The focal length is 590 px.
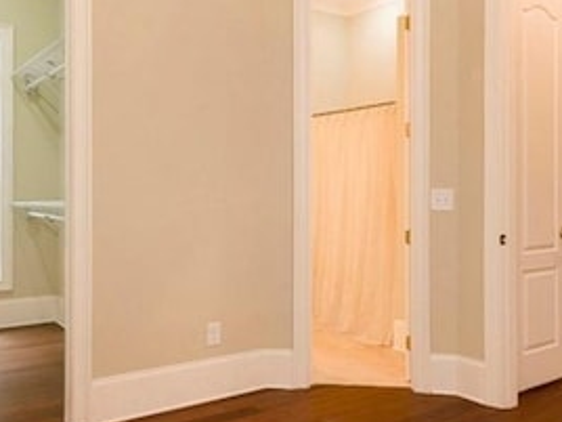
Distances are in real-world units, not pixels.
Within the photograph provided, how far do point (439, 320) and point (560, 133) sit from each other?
1413mm

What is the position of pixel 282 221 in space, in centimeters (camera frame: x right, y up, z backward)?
(1, -6, -358)

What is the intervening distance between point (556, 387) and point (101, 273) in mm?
2792

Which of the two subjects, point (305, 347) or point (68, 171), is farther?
point (305, 347)

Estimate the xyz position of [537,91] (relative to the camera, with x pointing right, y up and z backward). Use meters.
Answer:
(1.56, 0.73, -3.50)

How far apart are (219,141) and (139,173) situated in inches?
20.4

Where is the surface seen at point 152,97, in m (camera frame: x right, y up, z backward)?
(-0.70, 0.62, -3.19)

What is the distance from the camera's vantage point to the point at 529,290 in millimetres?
3489

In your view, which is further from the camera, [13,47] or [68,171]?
[13,47]

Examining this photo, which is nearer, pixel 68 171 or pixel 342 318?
pixel 68 171

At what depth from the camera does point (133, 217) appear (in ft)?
10.3

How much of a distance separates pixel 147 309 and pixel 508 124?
2.22 meters

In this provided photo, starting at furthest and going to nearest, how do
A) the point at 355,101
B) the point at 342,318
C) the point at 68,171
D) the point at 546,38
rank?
the point at 355,101 → the point at 342,318 → the point at 546,38 → the point at 68,171

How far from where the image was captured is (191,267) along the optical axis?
11.0ft

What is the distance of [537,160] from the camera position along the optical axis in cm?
351

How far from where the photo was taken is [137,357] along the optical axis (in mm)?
3183

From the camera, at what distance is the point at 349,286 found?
488 cm

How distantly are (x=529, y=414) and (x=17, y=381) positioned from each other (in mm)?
3064

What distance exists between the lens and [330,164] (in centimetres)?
511

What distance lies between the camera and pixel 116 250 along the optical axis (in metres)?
3.10

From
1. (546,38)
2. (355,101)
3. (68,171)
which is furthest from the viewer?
(355,101)

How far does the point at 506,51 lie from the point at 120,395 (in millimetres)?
2783

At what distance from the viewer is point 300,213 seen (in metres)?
3.56
